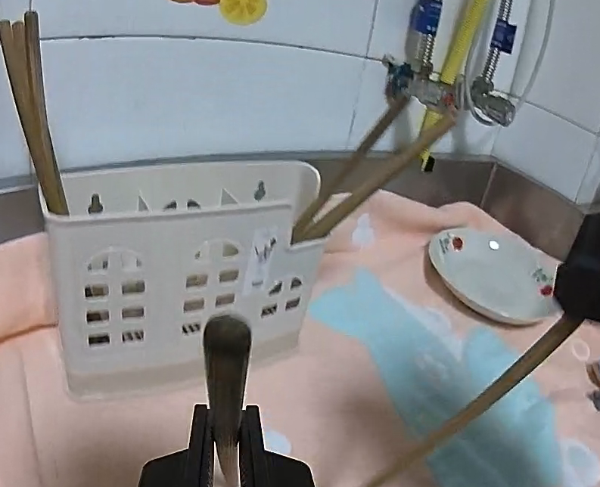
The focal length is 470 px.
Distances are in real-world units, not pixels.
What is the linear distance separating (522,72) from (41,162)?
2.179ft

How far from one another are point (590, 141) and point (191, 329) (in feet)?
1.986

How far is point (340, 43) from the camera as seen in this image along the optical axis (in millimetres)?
443

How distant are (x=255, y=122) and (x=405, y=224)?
0.776 feet

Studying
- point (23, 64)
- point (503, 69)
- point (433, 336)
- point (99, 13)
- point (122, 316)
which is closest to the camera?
point (23, 64)

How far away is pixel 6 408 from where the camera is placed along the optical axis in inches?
9.95

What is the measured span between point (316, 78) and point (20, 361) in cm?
36.9

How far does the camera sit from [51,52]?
288mm

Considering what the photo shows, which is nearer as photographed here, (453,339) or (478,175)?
(453,339)

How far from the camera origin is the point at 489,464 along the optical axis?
1.011 feet

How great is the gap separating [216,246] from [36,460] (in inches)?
6.88

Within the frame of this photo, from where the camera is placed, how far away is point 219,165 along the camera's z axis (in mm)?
322

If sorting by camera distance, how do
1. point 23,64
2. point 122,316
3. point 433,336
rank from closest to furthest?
point 23,64 < point 122,316 < point 433,336

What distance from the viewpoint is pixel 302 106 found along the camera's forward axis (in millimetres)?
452

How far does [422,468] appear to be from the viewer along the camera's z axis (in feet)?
0.974

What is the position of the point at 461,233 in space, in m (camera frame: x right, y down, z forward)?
(0.216, -0.018, 0.600)

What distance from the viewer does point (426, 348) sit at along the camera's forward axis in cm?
42.2

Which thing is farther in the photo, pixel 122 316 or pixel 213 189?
pixel 213 189

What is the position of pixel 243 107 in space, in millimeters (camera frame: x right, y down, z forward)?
(-49, -126, 414)

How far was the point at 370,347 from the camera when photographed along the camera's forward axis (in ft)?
1.337

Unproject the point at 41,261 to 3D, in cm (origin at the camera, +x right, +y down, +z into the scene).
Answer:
(-19.5, 1.0, 31.5)

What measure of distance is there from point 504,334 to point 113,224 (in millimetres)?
414

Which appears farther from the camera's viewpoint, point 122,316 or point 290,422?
point 290,422
